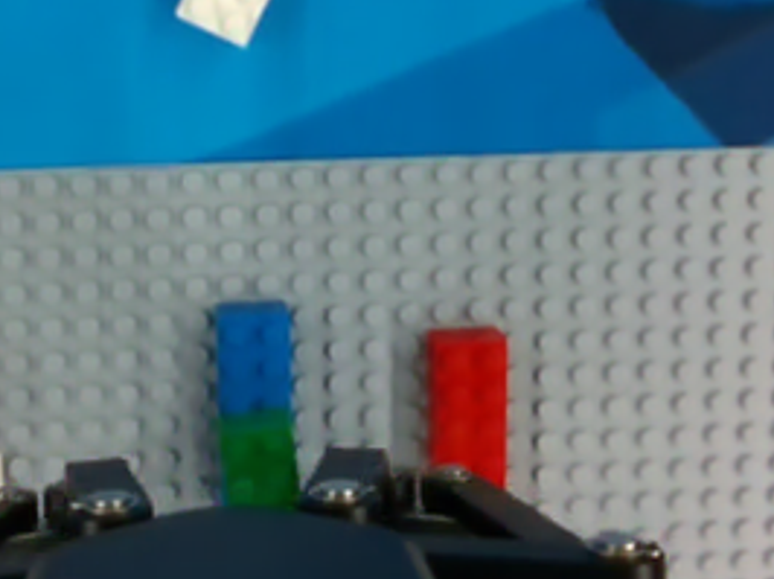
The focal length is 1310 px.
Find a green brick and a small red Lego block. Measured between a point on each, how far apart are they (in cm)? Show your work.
Green brick: pixel (257, 434), depth ≈ 28.3 cm
Small red Lego block: pixel (469, 356), depth ≈ 28.9 cm
Offset across the image ≈ 4.9 cm
Depth offset = 28.9 − 28.3 = 0.6 cm
Straight-line distance = √(offset across the image² + depth offset²) = √(4.9² + 0.6²) = 4.9 cm
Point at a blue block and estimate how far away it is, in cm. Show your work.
Position in the image: (248, 324)
Edge pixels: (253, 304), (253, 411)
Apparent size = 411 − 304 = 107 px
Physical size ≈ 2.4 cm
Distance = focal length × physical size / apparent size = 1310 × 2.4 / 107 = 29.4 cm
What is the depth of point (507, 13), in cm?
28.8
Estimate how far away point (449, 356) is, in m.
0.288
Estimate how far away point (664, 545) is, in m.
0.310
